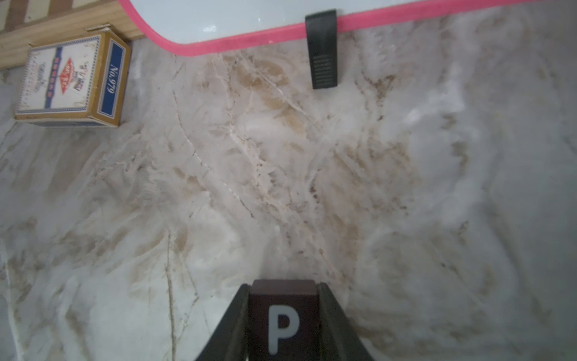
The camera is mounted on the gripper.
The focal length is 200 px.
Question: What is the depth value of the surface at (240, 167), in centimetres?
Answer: Around 12.1 cm.

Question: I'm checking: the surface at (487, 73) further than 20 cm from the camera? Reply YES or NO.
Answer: NO.

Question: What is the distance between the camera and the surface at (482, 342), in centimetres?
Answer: That's 8.1 cm.

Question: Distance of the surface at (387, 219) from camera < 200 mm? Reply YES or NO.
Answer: YES.

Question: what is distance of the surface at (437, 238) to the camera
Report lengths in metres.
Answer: 0.090 m or so.

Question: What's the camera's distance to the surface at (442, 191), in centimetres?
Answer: The depth is 9.1 cm.

